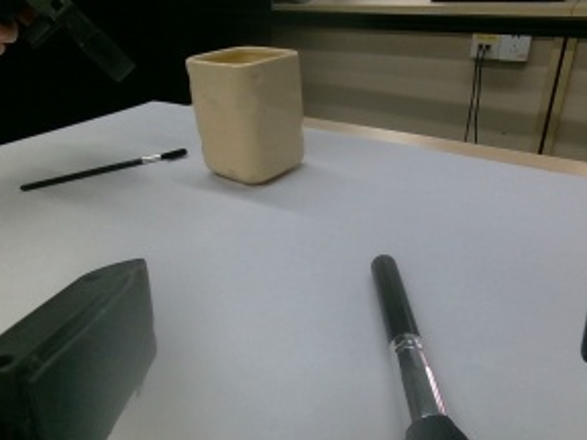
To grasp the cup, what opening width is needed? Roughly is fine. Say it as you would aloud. ninety-five millimetres
